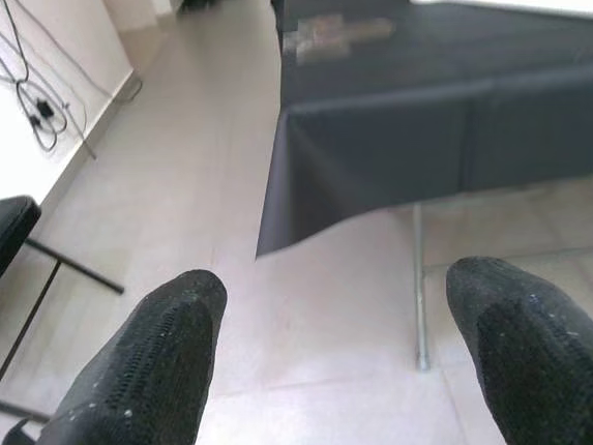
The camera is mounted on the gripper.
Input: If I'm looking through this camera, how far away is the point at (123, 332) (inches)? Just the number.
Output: 3.1
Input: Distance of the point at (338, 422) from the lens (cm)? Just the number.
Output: 84.7
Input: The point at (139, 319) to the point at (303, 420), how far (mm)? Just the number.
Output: 878
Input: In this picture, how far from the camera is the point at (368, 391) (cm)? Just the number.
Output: 88.4
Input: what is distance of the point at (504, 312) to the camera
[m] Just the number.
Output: 0.076
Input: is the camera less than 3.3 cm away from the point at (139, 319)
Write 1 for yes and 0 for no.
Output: 0
